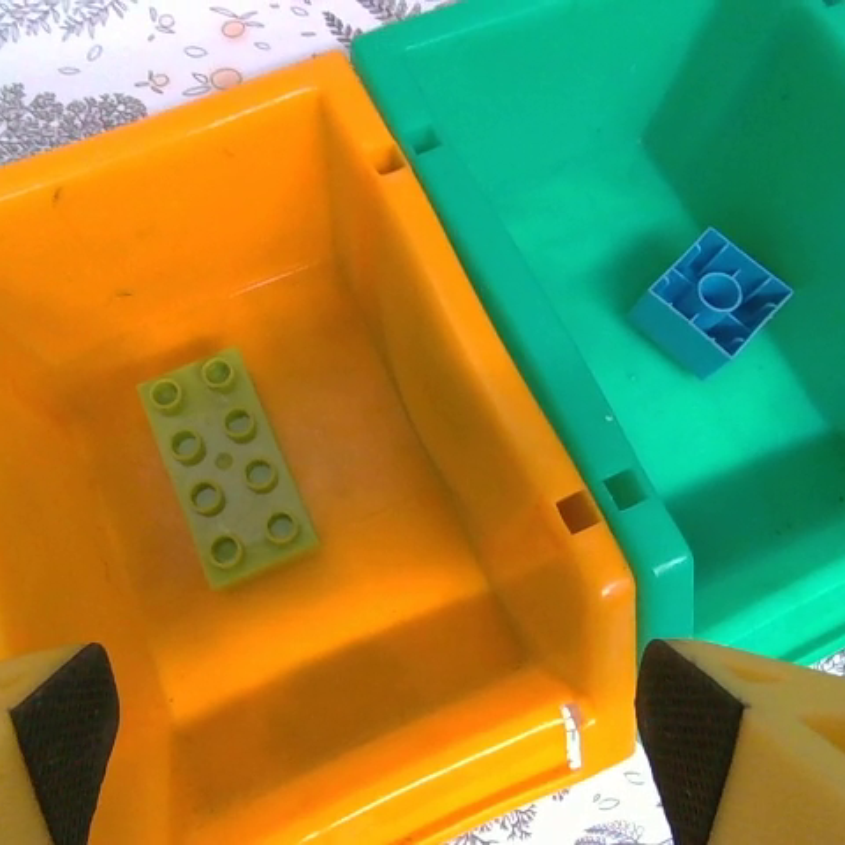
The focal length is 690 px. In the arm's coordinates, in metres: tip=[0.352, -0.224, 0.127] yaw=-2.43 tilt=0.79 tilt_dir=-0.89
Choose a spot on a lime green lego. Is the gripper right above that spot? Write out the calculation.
Lime green lego: at (229, 463)
Spot straight below the gripper: (364, 668)
Gap right in the image ≈ -0.037 m
Gap up in the image ≈ 0.055 m
Image right, in the arm's axes = (cos(yaw), sin(yaw)) = (cos(-2.43), sin(-2.43)) = (-0.757, -0.653)
Image up, in the arm's axes = (-sin(yaw), cos(yaw)) = (0.653, -0.757)
Move = gap right × image right + gap up × image up = -0.037 × (-0.757, -0.653) + 0.055 × (0.653, -0.757) = (0.064, -0.017) m
Target = tip + move = (0.352, -0.224) + (0.064, -0.017) = (0.416, -0.241) m
Distance to move = √(0.064² + (-0.017)²) = 0.066 m
Lined up (within 0.02 m)? 0.066 ≥ 0.02, so no
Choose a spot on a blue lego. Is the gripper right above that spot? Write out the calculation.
Blue lego: at (712, 300)
Spot straight below the gripper: (364, 668)
Gap right in the image ≈ 0.108 m
Gap up in the image ≈ 0.106 m
Image right, in the arm's axes = (cos(yaw), sin(yaw)) = (cos(-2.43), sin(-2.43)) = (-0.757, -0.653)
Image up, in the arm's axes = (-sin(yaw), cos(yaw)) = (0.653, -0.757)
Move = gap right × image right + gap up × image up = 0.108 × (-0.757, -0.653) + 0.106 × (0.653, -0.757) = (-0.013, -0.151) m
Target = tip + move = (0.352, -0.224) + (-0.013, -0.151) = (0.339, -0.375) m
Distance to move = √((-0.013)² + (-0.151)²) = 0.152 m
Lined up (within 0.02 m)? 0.152 ≥ 0.02, so no
